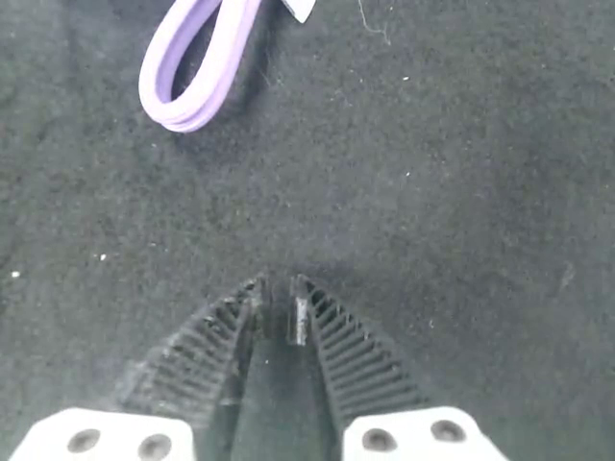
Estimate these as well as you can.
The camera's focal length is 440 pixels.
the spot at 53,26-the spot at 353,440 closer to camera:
The spot at 353,440
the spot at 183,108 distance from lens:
14.2 centimetres
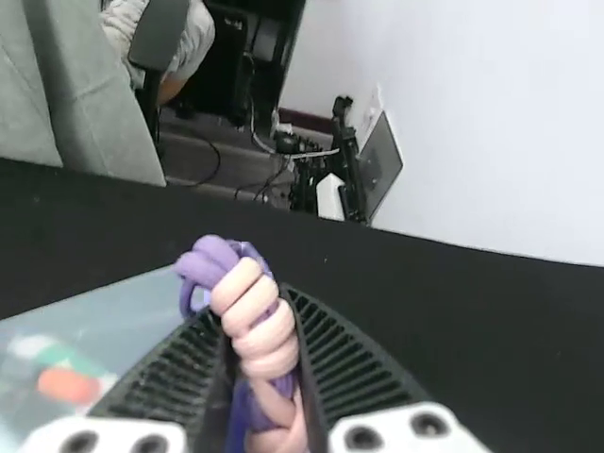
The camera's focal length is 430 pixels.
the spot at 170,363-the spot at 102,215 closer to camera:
The spot at 170,363
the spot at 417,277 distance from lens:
37.5 centimetres
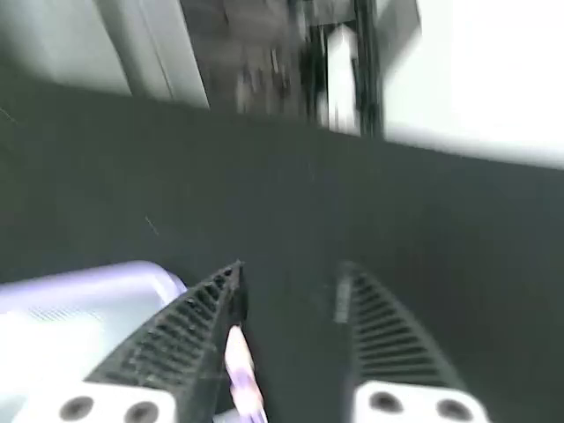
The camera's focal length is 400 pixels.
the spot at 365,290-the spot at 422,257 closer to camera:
The spot at 365,290
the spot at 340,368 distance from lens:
26.8 centimetres
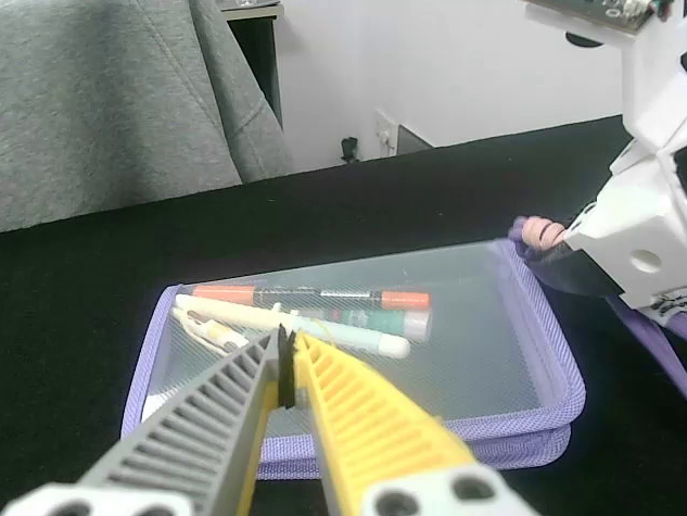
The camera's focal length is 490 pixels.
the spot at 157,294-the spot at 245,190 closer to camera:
The spot at 157,294
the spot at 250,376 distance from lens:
11.5 centimetres
